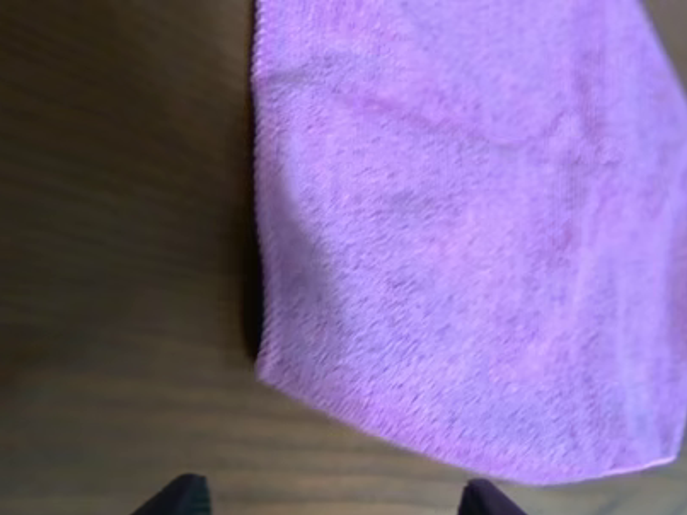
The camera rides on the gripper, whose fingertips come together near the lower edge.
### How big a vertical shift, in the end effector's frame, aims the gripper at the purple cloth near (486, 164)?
up: 2.8 centimetres

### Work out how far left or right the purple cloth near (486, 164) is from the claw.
right: 6.0 centimetres

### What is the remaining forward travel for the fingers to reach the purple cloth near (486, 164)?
14.5 centimetres

